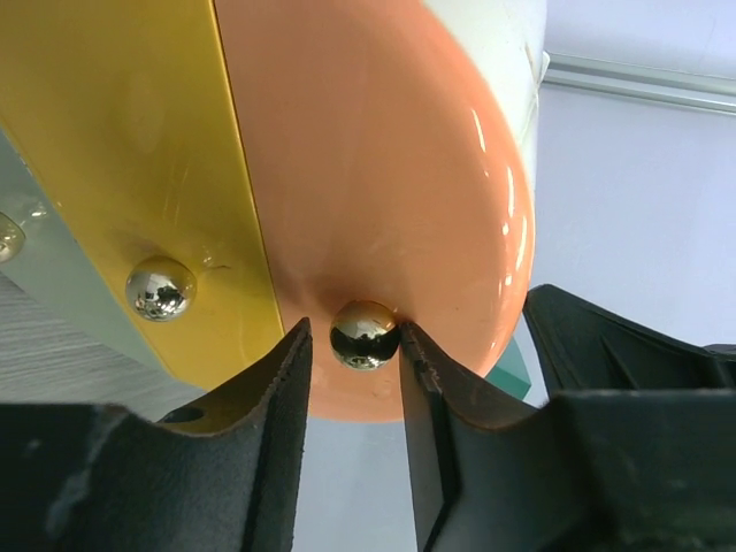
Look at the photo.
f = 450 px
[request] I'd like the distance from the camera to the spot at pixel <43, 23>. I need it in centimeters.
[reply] 10.8 centimeters
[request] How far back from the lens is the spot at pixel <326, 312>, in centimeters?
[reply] 15.1 centimeters
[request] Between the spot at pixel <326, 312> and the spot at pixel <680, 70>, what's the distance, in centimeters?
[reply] 59.8 centimeters
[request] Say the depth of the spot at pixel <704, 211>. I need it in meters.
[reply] 0.543 meters
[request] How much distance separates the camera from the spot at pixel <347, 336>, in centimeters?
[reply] 13.7 centimeters
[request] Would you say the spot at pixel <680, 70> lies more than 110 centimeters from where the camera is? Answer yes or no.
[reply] no
